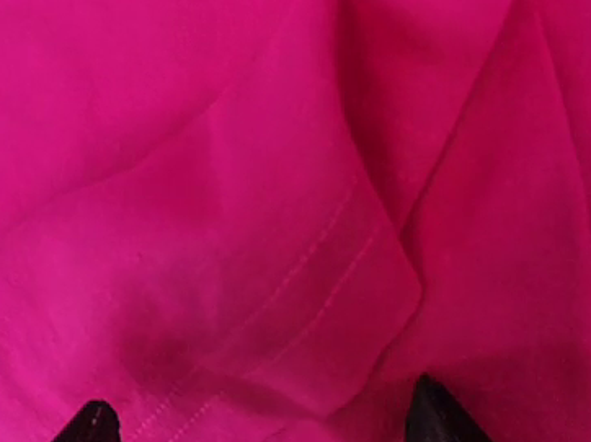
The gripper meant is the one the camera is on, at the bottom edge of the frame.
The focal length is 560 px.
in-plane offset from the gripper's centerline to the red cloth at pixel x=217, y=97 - left 1 cm; up 5 cm
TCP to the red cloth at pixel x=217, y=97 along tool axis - 4 cm
